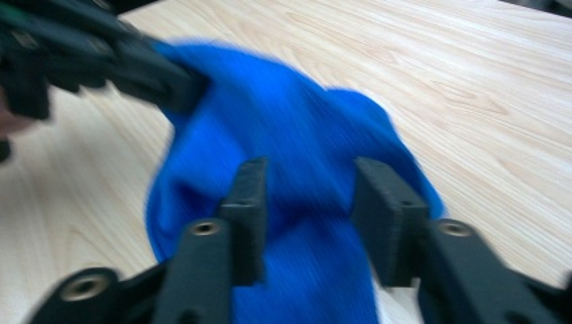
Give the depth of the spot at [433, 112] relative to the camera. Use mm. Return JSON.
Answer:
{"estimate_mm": 227}
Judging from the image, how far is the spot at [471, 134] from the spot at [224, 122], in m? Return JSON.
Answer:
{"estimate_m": 0.178}
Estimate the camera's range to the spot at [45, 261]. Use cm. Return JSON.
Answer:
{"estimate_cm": 16.9}
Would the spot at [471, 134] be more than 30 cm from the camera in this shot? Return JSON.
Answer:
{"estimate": false}
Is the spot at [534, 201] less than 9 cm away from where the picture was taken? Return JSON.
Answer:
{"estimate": false}
